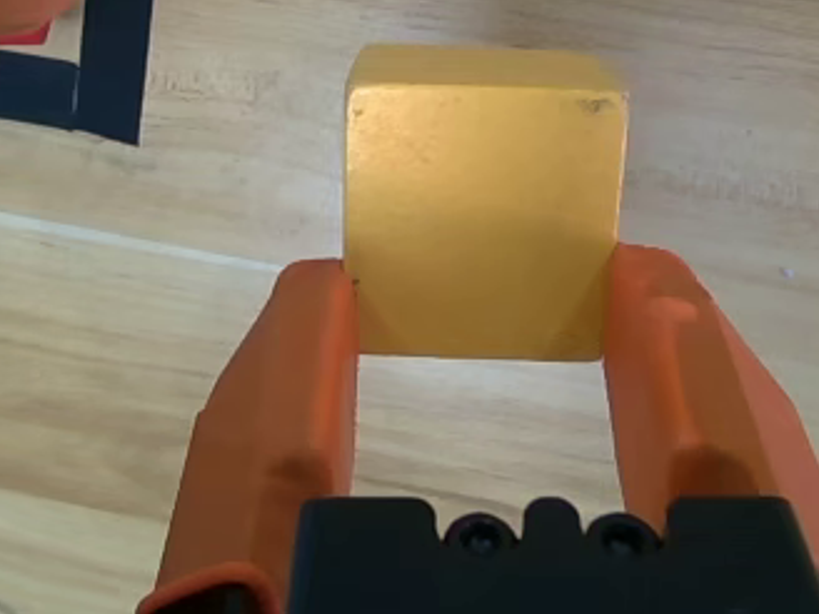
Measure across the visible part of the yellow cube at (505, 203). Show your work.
Actual size ≈ 4.0 cm
Edge pixels: (346, 198), (618, 208)
Apparent size = sqrt((618 - 346)^2 + (208 - 198)^2) = 272 px
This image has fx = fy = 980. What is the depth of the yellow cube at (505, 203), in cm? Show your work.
Distance from the camera = focal length * actual size / apparent size = 980 * 4.0 / 272 = 14.4 cm
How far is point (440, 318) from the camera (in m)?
0.15
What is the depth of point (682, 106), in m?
0.26
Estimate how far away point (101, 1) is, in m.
0.27
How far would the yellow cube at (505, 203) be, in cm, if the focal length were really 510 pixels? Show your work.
Distance from the camera = focal length * actual size / apparent size = 510 * 4.0 / 272 = 7.5 cm
